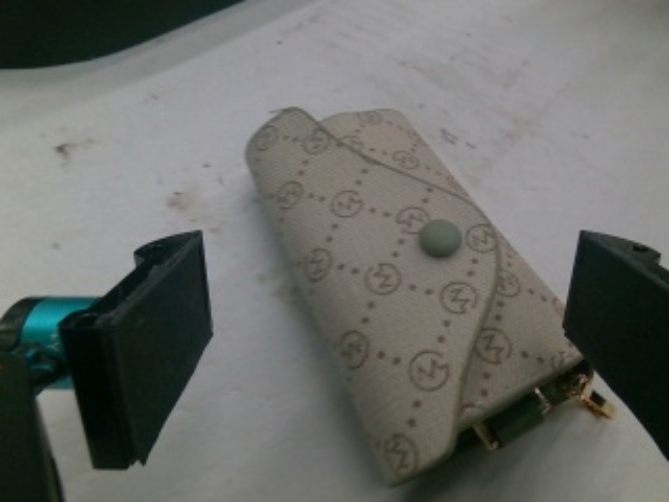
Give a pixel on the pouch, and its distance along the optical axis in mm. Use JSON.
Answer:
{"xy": [406, 304], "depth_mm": 105}

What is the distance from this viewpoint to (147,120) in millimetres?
179

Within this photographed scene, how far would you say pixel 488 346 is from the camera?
10.3cm

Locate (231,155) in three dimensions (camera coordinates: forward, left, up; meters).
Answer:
(0.171, 0.039, 0.036)

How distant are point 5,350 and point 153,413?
2.5cm

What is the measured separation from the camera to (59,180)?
0.521 feet

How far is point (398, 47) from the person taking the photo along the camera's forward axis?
22.1 centimetres

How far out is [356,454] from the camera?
0.11m

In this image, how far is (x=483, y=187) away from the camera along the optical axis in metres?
0.17

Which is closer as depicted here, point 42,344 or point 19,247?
point 42,344

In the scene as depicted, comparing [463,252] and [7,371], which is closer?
[7,371]

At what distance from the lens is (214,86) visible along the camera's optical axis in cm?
19.4

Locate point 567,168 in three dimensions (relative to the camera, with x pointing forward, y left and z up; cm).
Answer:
(17.9, -9.4, 3.3)

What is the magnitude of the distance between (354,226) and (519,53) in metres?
0.17

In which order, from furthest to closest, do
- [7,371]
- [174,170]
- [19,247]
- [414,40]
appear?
[414,40] > [174,170] > [19,247] > [7,371]

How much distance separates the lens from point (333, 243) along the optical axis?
4.66 inches

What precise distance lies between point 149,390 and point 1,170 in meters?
0.13

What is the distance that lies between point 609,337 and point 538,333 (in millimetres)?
26
